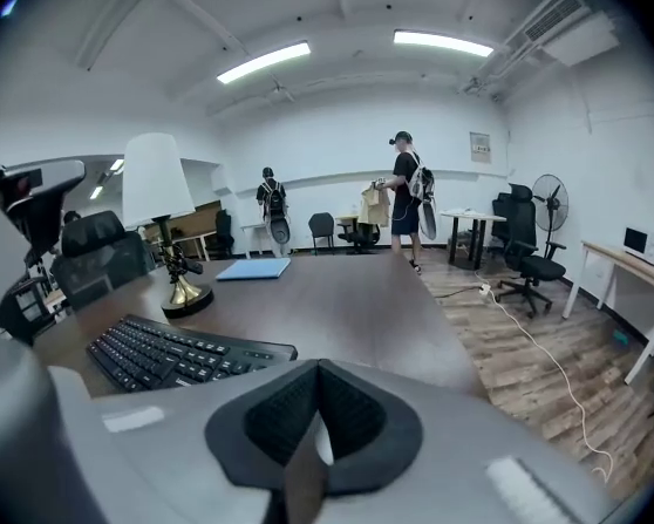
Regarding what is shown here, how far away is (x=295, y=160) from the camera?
126.46 inches

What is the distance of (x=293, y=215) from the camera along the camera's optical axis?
3710 millimetres

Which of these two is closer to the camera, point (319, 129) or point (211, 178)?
point (319, 129)

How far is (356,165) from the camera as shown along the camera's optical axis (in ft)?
10.20

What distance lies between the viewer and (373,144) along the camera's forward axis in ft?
9.53

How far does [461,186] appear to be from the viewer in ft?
9.53

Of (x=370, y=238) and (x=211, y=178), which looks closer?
(x=370, y=238)

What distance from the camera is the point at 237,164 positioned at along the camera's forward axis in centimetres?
335.0

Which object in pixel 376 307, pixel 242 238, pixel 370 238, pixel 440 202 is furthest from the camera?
pixel 242 238

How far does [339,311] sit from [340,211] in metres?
3.41

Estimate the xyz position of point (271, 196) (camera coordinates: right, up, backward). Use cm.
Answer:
(-92.8, 111.5, -282.3)

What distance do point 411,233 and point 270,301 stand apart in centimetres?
218.3

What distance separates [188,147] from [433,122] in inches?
173.23

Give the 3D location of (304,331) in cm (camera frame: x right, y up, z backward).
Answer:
(-3.6, -11.1, -26.9)

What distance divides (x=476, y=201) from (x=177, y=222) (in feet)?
24.14

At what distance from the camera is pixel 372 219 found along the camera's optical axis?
2408mm

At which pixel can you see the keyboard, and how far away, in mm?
(174,353), 180 mm

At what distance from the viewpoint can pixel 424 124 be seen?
2.58 metres
